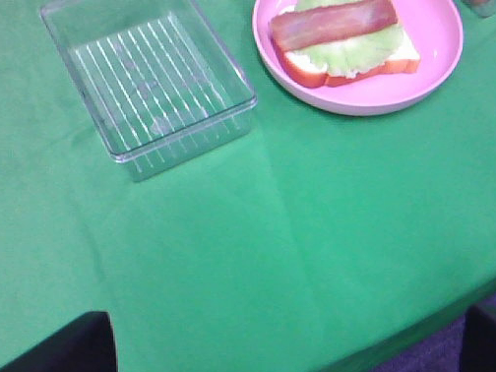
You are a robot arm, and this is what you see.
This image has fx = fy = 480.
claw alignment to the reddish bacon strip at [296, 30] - right 1.5 cm; up 7.2 cm
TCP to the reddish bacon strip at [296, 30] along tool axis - 41.4 cm
